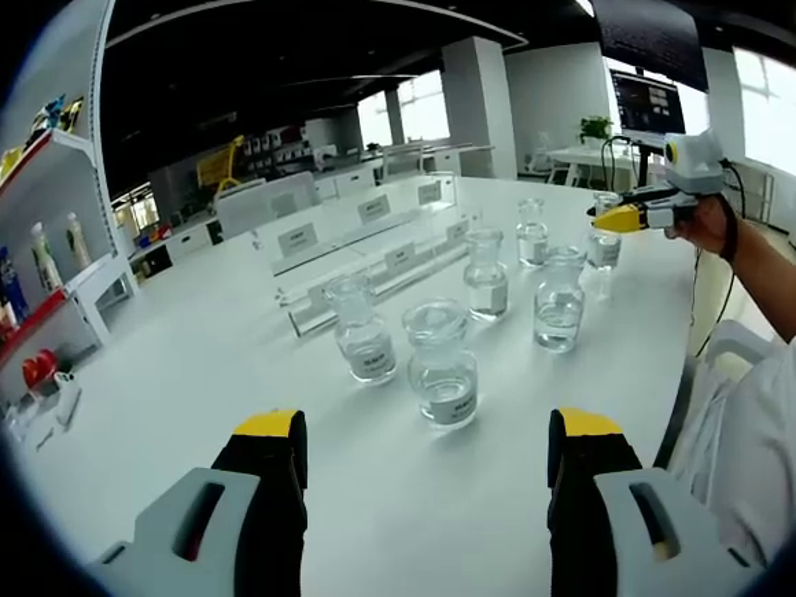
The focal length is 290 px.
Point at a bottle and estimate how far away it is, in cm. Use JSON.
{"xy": [442, 371], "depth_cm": 17.0}
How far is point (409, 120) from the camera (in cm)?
524.5
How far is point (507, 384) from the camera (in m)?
0.220
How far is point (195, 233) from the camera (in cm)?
170.1
